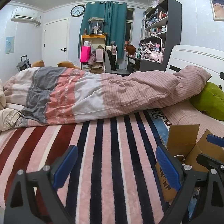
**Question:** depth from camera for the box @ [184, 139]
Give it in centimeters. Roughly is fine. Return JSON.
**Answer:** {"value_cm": 27}

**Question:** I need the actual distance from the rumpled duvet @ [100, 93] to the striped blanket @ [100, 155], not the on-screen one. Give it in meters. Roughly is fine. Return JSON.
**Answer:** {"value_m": 0.30}

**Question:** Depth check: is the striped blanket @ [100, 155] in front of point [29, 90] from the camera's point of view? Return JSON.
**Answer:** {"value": true}

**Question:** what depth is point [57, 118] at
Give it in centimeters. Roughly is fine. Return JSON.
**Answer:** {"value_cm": 48}

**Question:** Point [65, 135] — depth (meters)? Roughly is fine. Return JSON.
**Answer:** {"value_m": 0.43}

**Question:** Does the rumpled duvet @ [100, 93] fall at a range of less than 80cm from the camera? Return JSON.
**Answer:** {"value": true}

